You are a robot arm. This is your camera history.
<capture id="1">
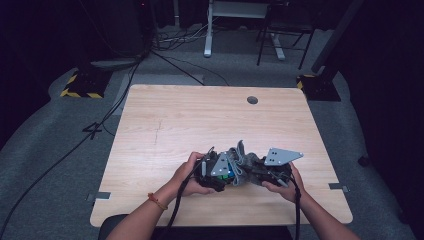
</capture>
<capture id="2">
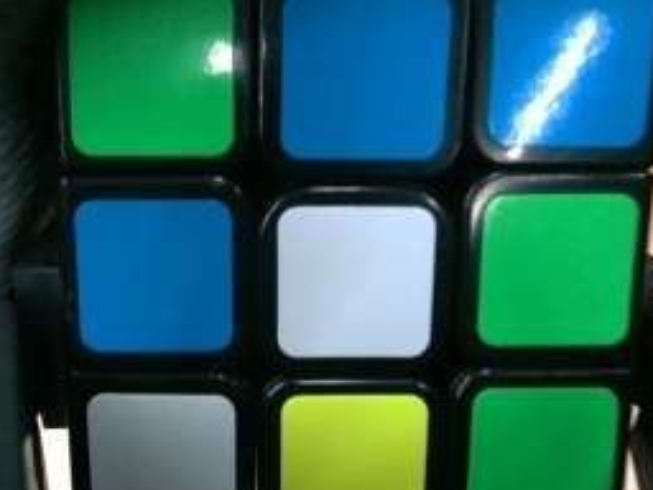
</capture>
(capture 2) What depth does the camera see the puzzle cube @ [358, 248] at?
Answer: 6.8 cm
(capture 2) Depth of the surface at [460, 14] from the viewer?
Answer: 6.3 cm
